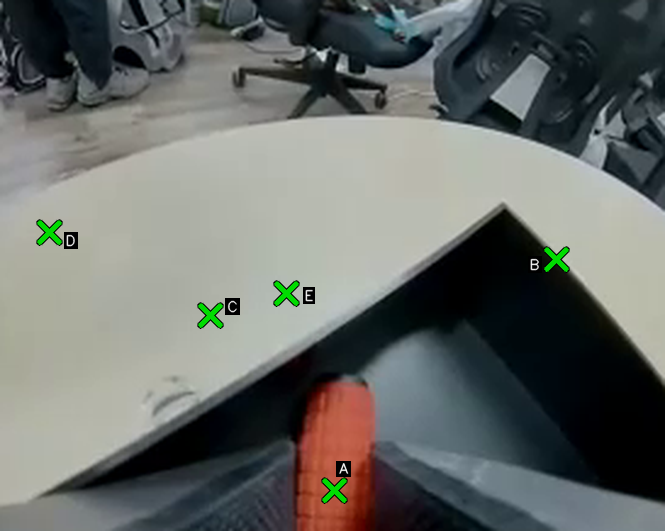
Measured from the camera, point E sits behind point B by 1.0 inches.
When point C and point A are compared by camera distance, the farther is point C.
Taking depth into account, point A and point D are 5.6 inches apart.
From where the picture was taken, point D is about 4.9 inches away.
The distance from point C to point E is 1.2 inches.
